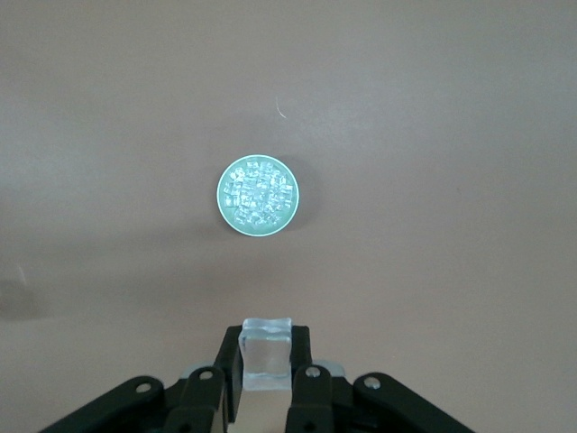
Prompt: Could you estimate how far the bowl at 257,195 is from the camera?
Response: About 58.8 centimeters.

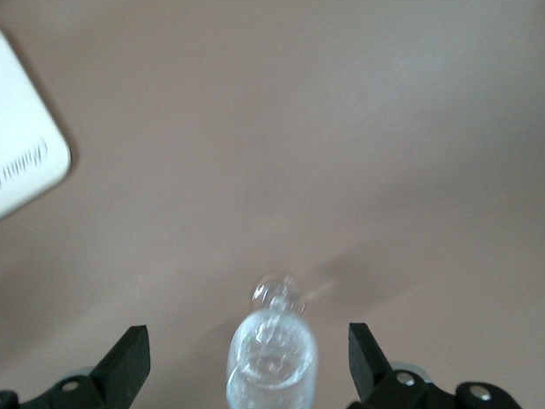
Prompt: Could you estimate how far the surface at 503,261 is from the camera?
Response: About 42.3 centimeters.

